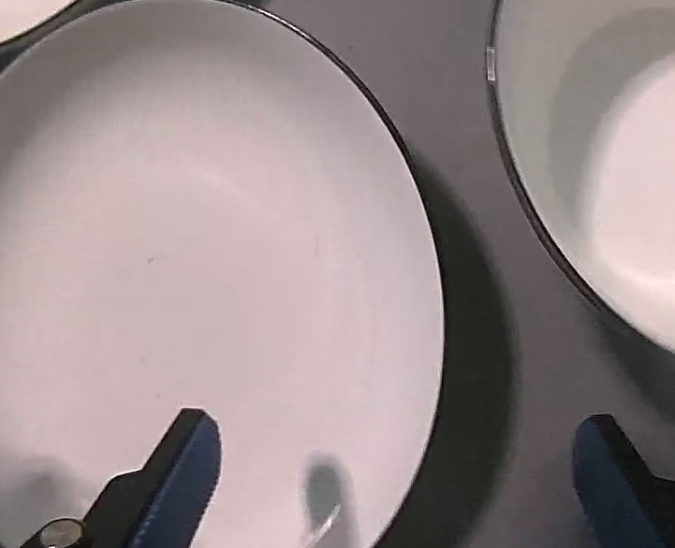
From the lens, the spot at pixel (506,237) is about five inches away.
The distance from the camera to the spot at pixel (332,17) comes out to six inches.
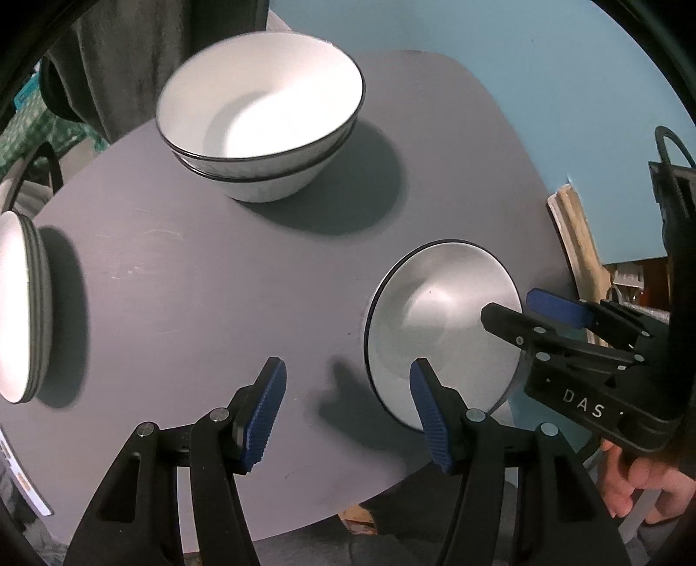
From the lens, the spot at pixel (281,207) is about six inches away.
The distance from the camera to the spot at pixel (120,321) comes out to five inches.
